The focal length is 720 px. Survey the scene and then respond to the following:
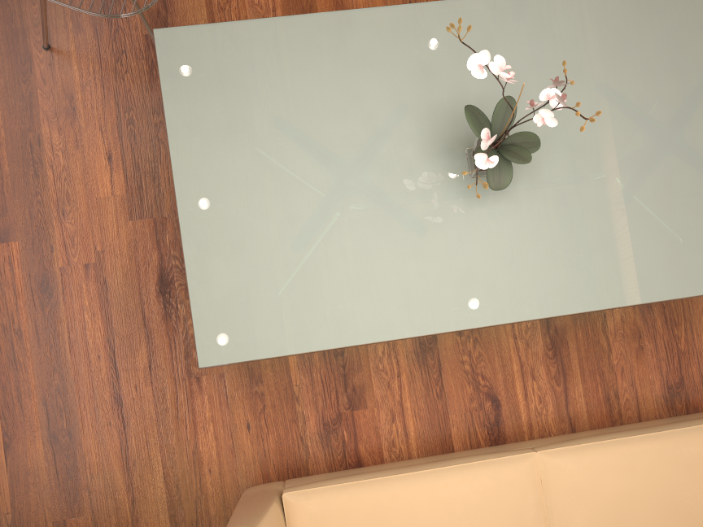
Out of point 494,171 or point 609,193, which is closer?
point 494,171

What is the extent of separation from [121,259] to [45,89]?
2.12 feet

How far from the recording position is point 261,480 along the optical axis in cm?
241

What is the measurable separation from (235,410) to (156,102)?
1.10 meters

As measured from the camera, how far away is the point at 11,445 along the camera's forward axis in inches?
93.3

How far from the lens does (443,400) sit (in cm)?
249

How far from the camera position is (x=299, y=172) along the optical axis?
199cm

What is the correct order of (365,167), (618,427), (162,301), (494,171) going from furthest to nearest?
(162,301), (618,427), (365,167), (494,171)

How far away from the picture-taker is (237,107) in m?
2.01

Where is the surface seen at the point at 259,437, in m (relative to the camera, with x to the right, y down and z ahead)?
(-0.32, 0.60, 2.43)

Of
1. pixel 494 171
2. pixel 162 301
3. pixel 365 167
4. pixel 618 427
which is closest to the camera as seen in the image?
pixel 494 171

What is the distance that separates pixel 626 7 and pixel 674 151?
0.44 m

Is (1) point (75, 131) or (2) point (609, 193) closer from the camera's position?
(2) point (609, 193)

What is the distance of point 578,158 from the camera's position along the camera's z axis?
205 centimetres

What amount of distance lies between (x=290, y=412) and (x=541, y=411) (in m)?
0.89

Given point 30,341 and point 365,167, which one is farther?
point 30,341

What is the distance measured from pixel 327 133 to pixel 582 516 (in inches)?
52.3

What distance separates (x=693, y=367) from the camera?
257 cm

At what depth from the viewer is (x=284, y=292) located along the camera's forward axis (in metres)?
1.94

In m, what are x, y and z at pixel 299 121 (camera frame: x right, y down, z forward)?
(-0.14, -0.39, 2.02)

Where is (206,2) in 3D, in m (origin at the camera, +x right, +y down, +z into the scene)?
(-0.51, -0.92, 2.64)

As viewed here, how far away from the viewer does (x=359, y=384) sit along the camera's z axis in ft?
8.12

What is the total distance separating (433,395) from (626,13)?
1.34m
